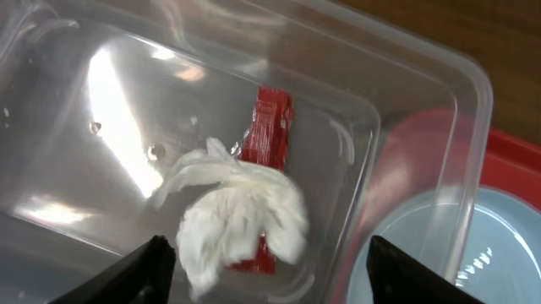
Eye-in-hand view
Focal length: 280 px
**Question:** Identify whether the white tissue at <254, 205> is left or right of the gripper in the image. Tell me briefly.
**Answer:** My answer: left.

**Question:** How far in the gripper's pointing direction does the red sachet wrapper at <264, 151> lie beyond the fingertips? Tell me briefly.
**Answer:** 106 mm.

**Question:** How much does the wrist need to advance for the fingertips to be even with the white tissue at <254, 205>? Tell me briefly.
**Answer:** Approximately 83 mm.

**Question:** Sideways adjustment for the red sachet wrapper at <264, 151>? Answer in a sentence.
**Answer:** My estimate is 5 mm left.

